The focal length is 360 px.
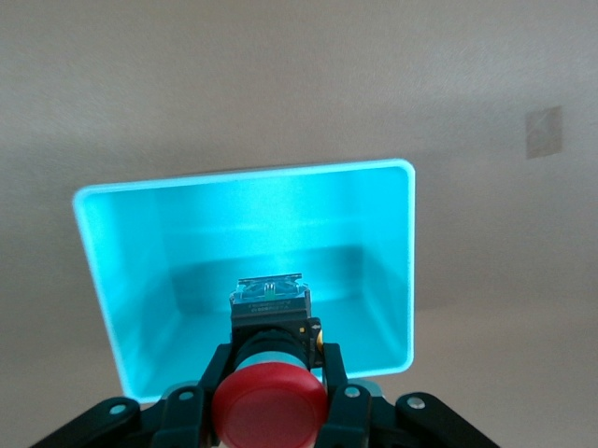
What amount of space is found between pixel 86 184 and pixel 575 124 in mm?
303

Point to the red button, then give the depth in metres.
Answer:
(269, 403), 0.113 metres

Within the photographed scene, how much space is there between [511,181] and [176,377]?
9.20 inches

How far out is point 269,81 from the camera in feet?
0.676

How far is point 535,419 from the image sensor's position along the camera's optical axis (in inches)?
11.40

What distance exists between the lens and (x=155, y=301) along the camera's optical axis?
206 millimetres

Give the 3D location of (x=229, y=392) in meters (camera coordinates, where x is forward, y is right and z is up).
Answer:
(0.113, -0.023, -0.052)

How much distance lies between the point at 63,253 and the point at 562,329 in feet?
1.152

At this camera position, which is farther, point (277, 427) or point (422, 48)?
point (422, 48)

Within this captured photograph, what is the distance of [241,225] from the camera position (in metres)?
0.227

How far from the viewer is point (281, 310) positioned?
0.503 feet

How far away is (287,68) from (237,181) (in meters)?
0.071

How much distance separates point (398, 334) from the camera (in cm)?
19.0

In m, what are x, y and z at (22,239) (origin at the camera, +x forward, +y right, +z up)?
(0.218, -0.170, -0.007)

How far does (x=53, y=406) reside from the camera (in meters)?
0.251

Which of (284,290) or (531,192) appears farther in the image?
(531,192)

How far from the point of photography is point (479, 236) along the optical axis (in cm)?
24.3

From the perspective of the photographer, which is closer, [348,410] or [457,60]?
[348,410]
